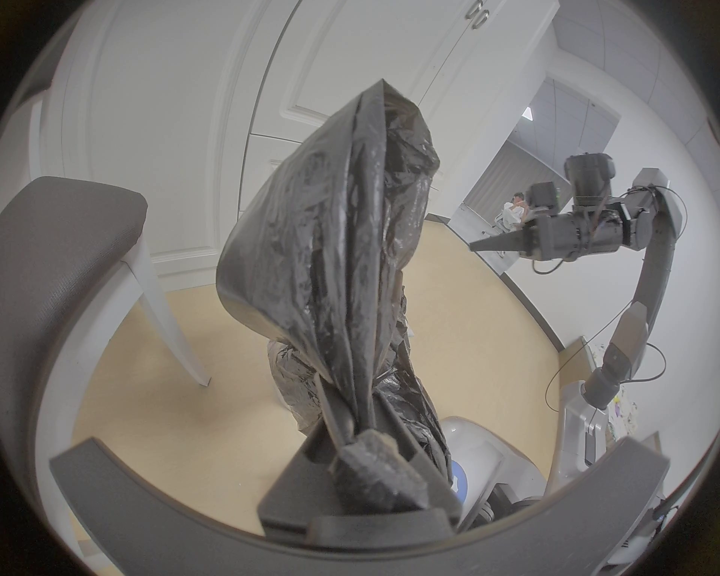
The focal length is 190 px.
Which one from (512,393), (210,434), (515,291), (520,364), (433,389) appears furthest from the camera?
(515,291)

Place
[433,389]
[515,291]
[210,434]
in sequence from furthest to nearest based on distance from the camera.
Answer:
[515,291] → [433,389] → [210,434]

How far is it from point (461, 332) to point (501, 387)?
0.35 meters

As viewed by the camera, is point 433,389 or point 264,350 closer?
point 264,350

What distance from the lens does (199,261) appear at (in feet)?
1.43

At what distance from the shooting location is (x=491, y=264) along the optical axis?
211.4cm

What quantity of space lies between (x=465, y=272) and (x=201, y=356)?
171.4 centimetres

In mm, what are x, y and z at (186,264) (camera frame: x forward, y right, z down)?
(414, -462, -63)

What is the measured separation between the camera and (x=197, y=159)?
0.26 m

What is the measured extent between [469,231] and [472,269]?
1615mm

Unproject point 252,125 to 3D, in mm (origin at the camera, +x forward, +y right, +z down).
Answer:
(278, -207, -316)

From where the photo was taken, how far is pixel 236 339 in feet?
1.52

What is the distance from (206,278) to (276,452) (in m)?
0.51

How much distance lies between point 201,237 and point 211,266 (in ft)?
0.34

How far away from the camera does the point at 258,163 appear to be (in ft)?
1.15

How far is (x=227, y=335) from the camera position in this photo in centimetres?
46.1

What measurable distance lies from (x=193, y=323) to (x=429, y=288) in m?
1.07

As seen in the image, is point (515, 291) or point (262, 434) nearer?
point (262, 434)

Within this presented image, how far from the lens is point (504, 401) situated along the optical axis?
71.1cm

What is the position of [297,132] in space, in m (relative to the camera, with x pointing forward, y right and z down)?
(0.339, -0.133, -0.334)

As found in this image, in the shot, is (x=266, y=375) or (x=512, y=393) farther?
(x=512, y=393)

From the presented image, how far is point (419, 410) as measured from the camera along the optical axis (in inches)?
3.61

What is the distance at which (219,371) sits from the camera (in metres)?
0.39
